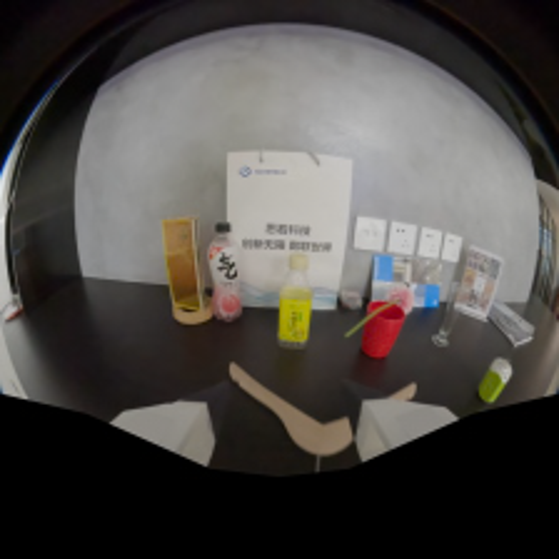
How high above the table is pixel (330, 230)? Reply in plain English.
It's 197 mm up.

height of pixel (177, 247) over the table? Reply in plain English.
Its height is 164 mm.

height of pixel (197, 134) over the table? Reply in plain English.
Its height is 440 mm.

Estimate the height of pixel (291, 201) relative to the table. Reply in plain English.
It's 250 mm up.

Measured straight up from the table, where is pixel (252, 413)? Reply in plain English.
Its height is 0 mm.

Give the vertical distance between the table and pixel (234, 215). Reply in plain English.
It's 220 mm up.

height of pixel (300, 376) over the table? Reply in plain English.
Its height is 0 mm.

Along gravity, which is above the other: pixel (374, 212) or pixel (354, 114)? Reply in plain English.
Pixel (354, 114) is higher.

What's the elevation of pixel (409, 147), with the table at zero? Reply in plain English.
It's 450 mm up.

